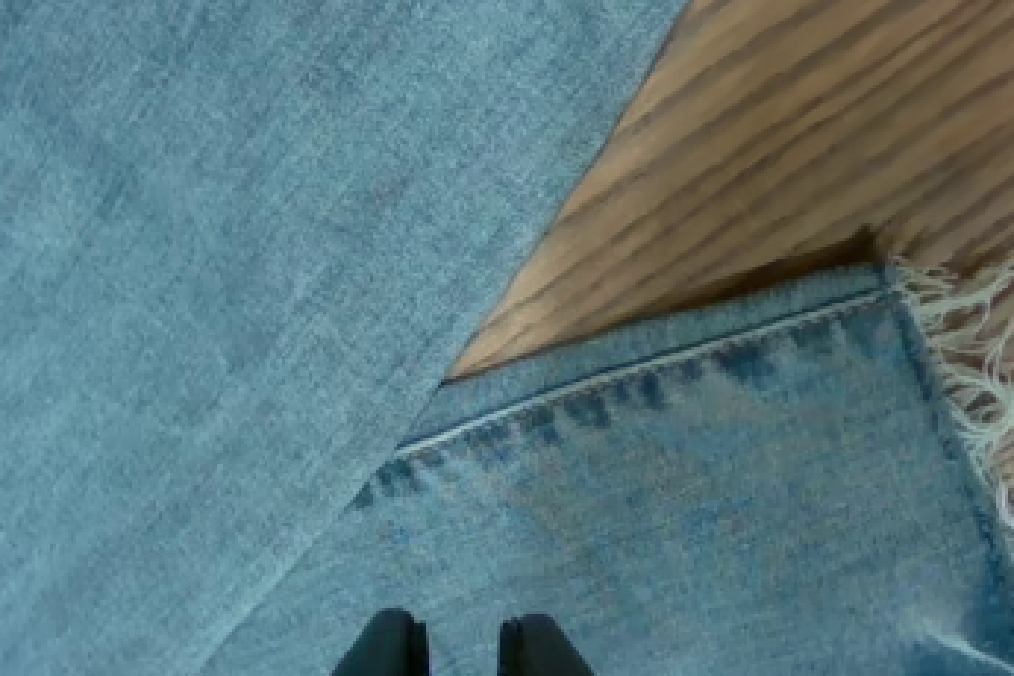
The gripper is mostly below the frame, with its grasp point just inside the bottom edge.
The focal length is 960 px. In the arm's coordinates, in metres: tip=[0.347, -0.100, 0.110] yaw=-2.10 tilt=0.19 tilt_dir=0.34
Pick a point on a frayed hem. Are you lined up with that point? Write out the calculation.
Frayed hem: pixel (947, 301)
Spot straight below the gripper: (542, 312)
Offset right in the picture ≈ 0.082 m
Offset up in the picture ≈ 0.008 m
Picture right, in the arm's axes = (cos(yaw), sin(yaw)) = (cos(-2.10), sin(-2.10)) = (-0.505, -0.863)
Picture up, in the arm's axes = (-sin(yaw), cos(yaw)) = (0.863, -0.505)
Move = offset right · picture right + offset up · picture up = 0.082 · (-0.505, -0.863) + 0.008 · (0.863, -0.505) = (-0.035, -0.075) m
New position = tip + move = (0.347, -0.100) + (-0.035, -0.075) = (0.312, -0.175) m
Length of the move = √((-0.035)² + (-0.075)²) = 0.083 m
Lined up (within 0.02 m)? 0.083 ≥ 0.02, so no
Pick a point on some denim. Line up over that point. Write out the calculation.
Denim: pixel (221, 72)
Spot straight below the gripper: (542, 312)
Offset right in the picture ≈ -0.070 m
Offset up in the picture ≈ 0.051 m
Picture right, in the arm's axes = (cos(yaw), sin(yaw)) = (cos(-2.10), sin(-2.10)) = (-0.505, -0.863)
Picture up, in the arm's axes = (-sin(yaw), cos(yaw)) = (0.863, -0.505)
Move = offset right · picture right + offset up · picture up = -0.070 · (-0.505, -0.863) + 0.051 · (0.863, -0.505) = (0.079, 0.035) m
New position = tip + move = (0.347, -0.100) + (0.079, 0.035) = (0.426, -0.065) m
Length of the move = √(0.079² + 0.035²) = 0.086 m
Lined up before the move (within 0.02 m)? 0.086 ≥ 0.02, so no
